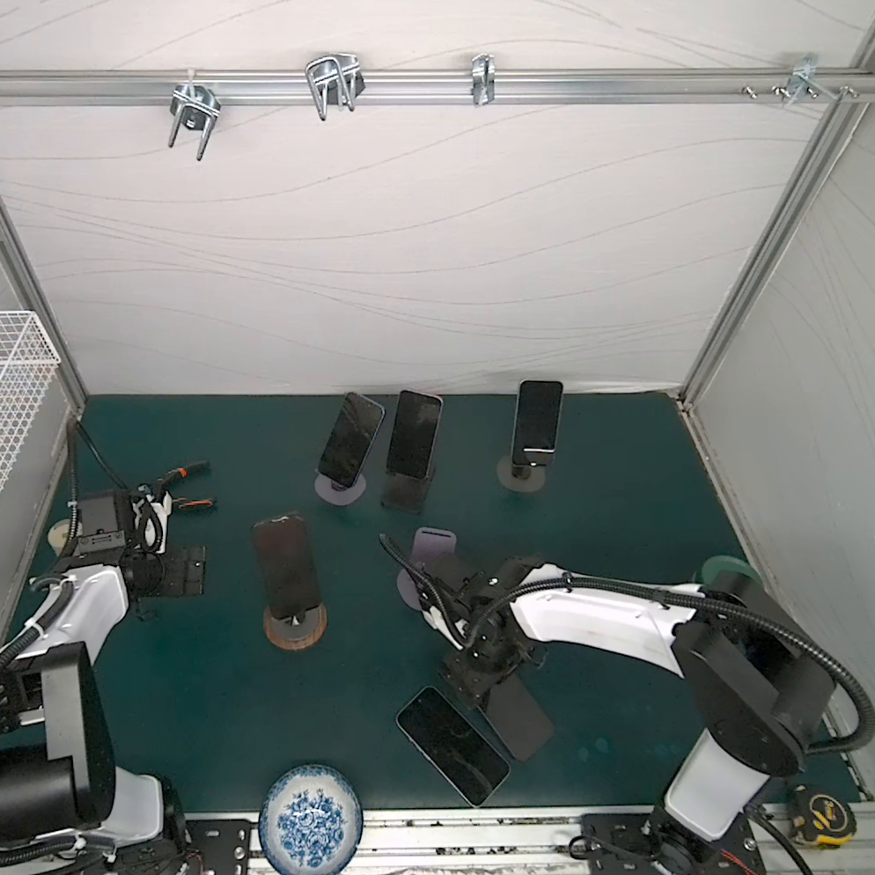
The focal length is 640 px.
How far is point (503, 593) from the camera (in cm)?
65.3
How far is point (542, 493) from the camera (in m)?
1.115
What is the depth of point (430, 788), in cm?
80.5
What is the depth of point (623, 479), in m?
1.125
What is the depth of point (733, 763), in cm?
53.2
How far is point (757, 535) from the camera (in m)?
1.101
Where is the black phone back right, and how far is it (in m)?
(540, 409), 1.053 m
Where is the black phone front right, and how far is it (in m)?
(472, 765), 1.049 m
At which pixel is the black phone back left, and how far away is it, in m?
(347, 448), 1.297 m
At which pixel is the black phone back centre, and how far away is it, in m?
(413, 440), 1.040 m
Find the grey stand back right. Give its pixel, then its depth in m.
(518, 477), 1.129 m
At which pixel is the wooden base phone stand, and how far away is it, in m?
(301, 632), 0.930 m
